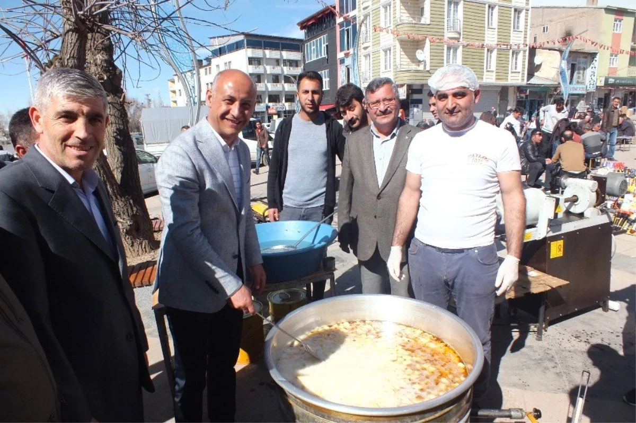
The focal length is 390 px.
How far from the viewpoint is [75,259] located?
1359mm

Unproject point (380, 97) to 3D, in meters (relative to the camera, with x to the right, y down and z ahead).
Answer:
(0.42, -0.78, 2.66)

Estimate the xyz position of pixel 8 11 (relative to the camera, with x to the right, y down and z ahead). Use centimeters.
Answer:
(-231, -150, 291)

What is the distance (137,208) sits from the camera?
17.1 ft

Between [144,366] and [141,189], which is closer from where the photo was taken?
[144,366]

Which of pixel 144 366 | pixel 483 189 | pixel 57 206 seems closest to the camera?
pixel 57 206

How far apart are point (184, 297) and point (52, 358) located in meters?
0.74

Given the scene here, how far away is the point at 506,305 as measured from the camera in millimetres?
4098

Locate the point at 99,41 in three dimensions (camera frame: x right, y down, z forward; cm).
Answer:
(-231, -181, 413)

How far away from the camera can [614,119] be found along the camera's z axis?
12.7m

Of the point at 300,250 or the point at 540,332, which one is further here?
the point at 540,332

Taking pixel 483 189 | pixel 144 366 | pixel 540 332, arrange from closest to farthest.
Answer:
pixel 144 366 → pixel 483 189 → pixel 540 332

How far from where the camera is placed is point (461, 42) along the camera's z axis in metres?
24.4

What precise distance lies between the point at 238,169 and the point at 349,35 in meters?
32.1

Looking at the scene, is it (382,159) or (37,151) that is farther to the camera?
(382,159)

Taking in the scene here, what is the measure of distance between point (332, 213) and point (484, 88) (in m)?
27.2

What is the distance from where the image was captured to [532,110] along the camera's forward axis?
99.1ft

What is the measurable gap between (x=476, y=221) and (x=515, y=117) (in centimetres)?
1222

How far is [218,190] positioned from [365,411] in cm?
117

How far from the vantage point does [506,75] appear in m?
26.9

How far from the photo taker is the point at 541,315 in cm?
343

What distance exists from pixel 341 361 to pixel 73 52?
3918 millimetres

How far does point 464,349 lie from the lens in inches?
66.0
